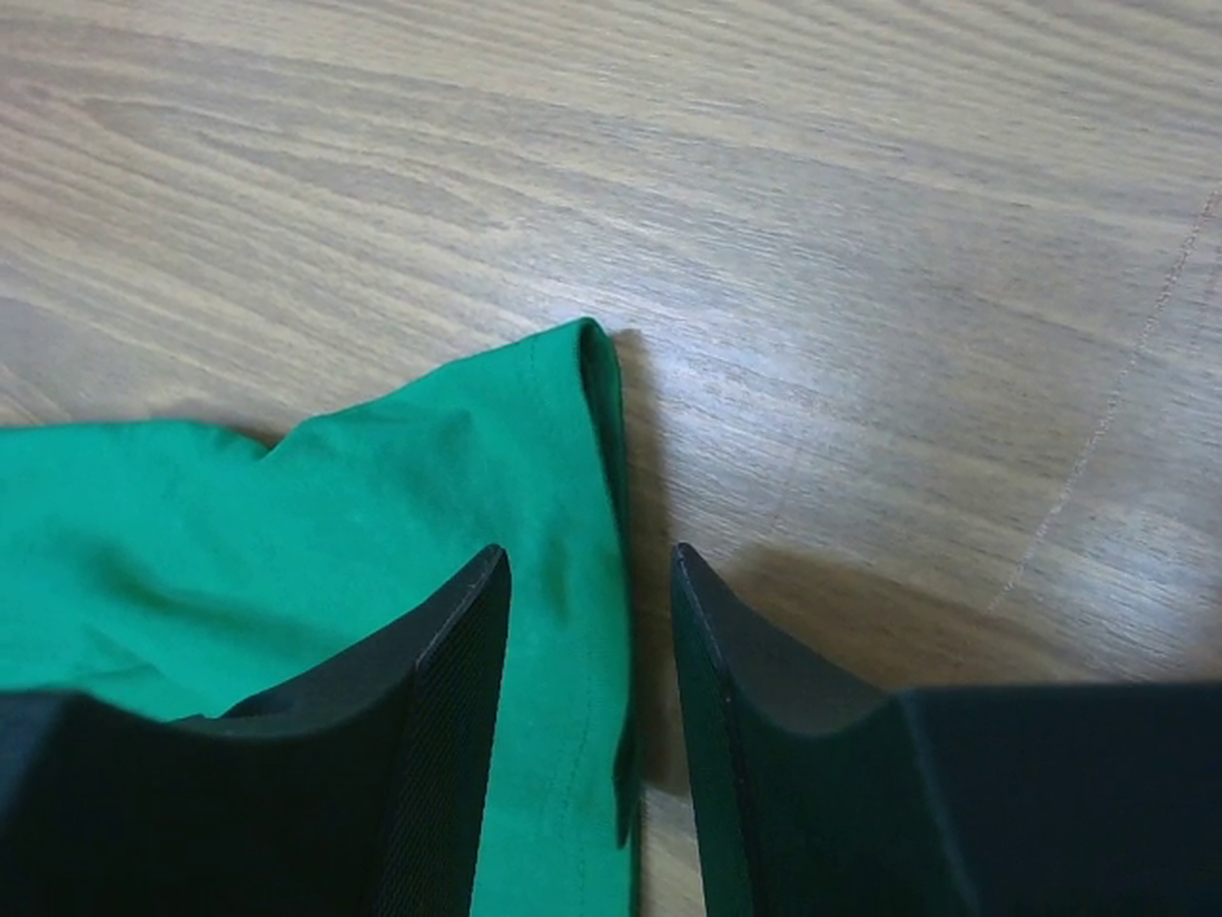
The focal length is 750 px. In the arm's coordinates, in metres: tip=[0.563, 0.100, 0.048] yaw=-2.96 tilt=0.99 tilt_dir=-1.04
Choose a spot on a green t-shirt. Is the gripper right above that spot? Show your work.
Green t-shirt: at (188, 564)
Going straight down, the gripper lands at: (640, 551)
Offset right in the image ≈ -0.156 m
Offset up in the image ≈ -0.008 m
Image right, in the arm's axes = (cos(yaw), sin(yaw)) = (cos(-2.96), sin(-2.96)) = (-0.984, -0.181)
Image up, in the arm's axes = (-sin(yaw), cos(yaw)) = (0.181, -0.984)
Move = offset right * image right + offset up * image up = -0.156 * (-0.984, -0.181) + (-0.008) * (0.181, -0.984) = (0.152, 0.036) m
New position = tip + move = (0.563, 0.100) + (0.152, 0.036) = (0.715, 0.136) m
Distance to move = sqrt(0.152^2 + 0.036^2) = 0.156 m
Lined up (within 0.02 m)? 0.156 >= 0.02, so no
